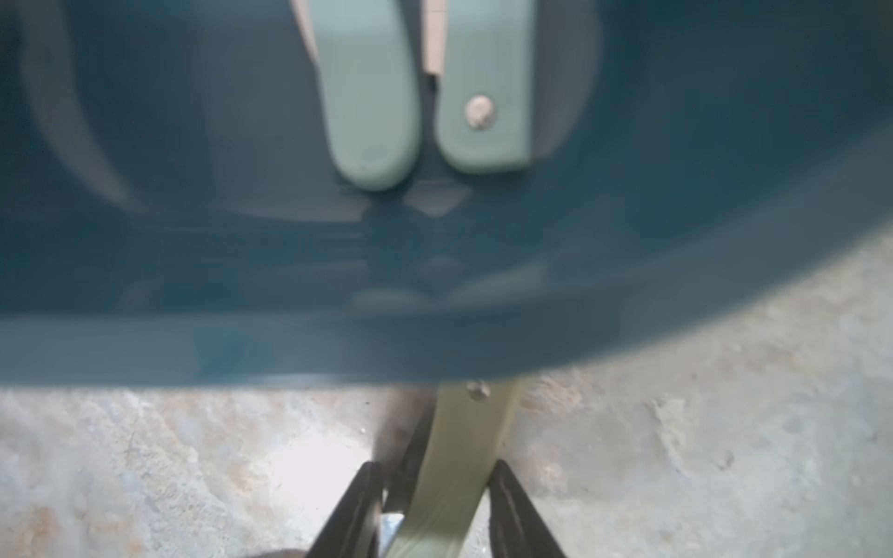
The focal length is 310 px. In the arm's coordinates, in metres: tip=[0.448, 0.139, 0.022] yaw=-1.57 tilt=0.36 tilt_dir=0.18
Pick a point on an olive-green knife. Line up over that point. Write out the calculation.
Olive-green knife: pixel (464, 458)
Where the gripper would land: (435, 472)
Gap right in the picture ≈ 0.008 m
Gap up in the picture ≈ 0.010 m
Picture right, in the arm's axes = (cos(yaw), sin(yaw)) = (cos(-1.57), sin(-1.57)) = (0.001, -1.000)
Picture up, in the arm's axes = (-sin(yaw), cos(yaw)) = (1.000, 0.001)
Move = gap right * picture right + gap up * picture up = 0.008 * (0.001, -1.000) + 0.010 * (1.000, 0.001) = (0.010, -0.008) m
Goal = tip + move = (0.448, 0.139) + (0.010, -0.008) = (0.458, 0.131) m
Distance to move = sqrt(0.010^2 + (-0.008)^2) = 0.013 m
Lined up to begin with (within 0.02 m)? 0.013 < 0.02, so yes
